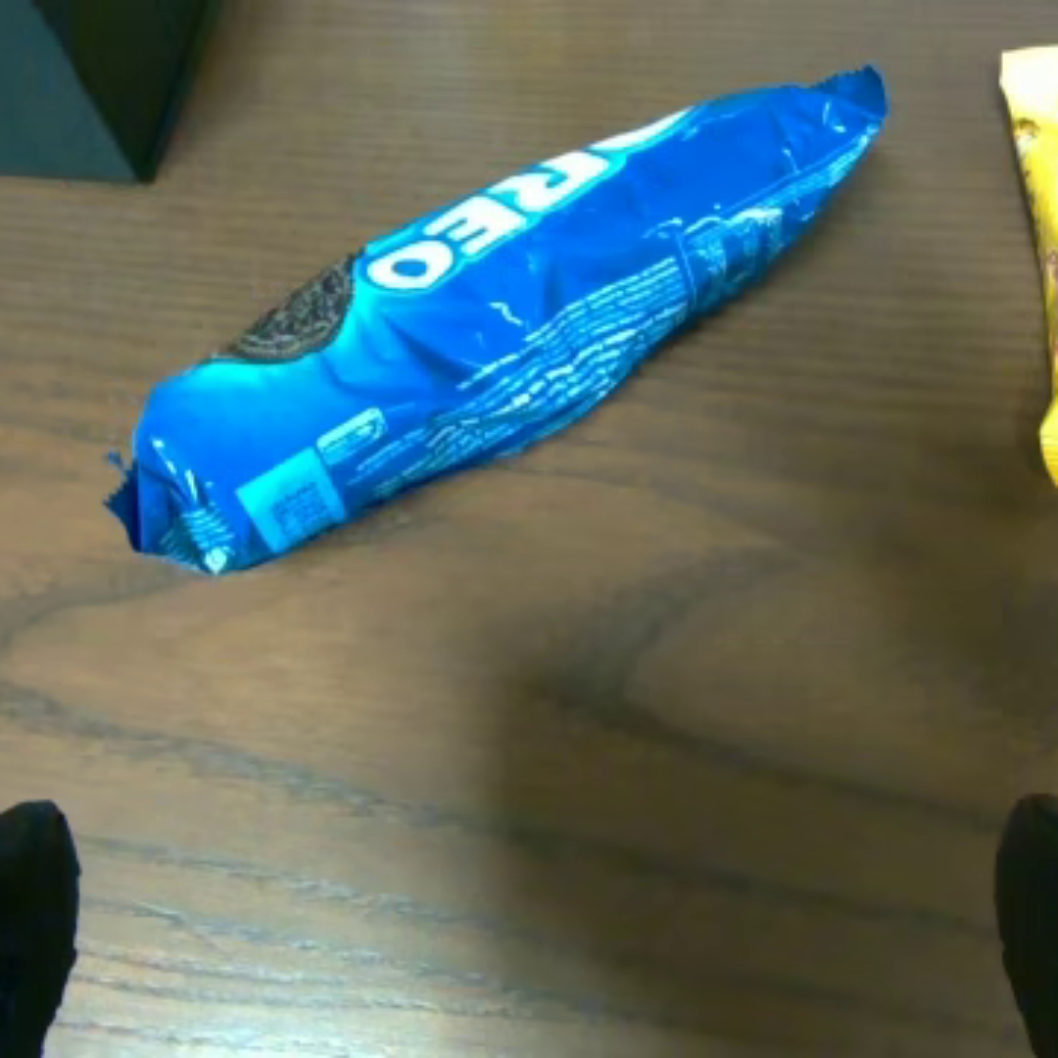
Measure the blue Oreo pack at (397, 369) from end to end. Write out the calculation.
Real size ≈ 17.4 cm
Edge pixels: (116, 510), (876, 131)
Size in pixels = √((876 − 116)² + (510 − 131)²) = 849 px
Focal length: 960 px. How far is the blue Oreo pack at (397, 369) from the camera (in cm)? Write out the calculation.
Distance from the camera = focal length × real size ÷ size in pixels = 960 × 17.4 ÷ 849 = 19.7 cm
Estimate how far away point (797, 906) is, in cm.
18.1
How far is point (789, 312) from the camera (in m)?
0.23
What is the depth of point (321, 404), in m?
0.18
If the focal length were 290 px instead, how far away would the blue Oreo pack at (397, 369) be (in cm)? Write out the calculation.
Distance from the camera = focal length × real size ÷ size in pixels = 290 × 17.4 ÷ 849 = 5.9 cm
